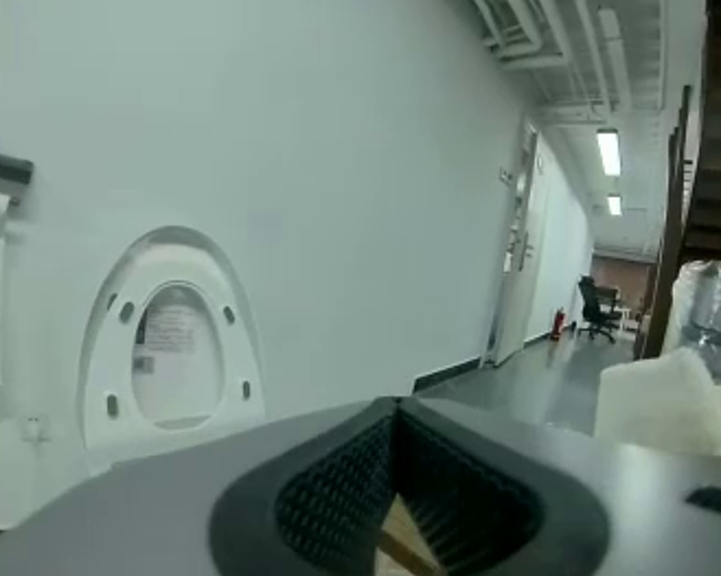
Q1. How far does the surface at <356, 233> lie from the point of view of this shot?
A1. 50 inches

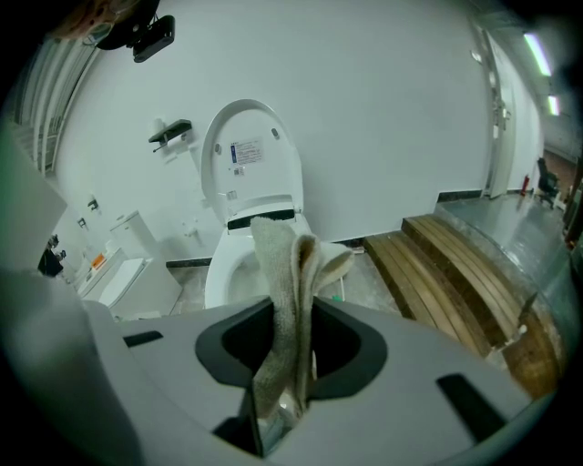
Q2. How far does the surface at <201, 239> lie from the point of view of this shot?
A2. 39 inches

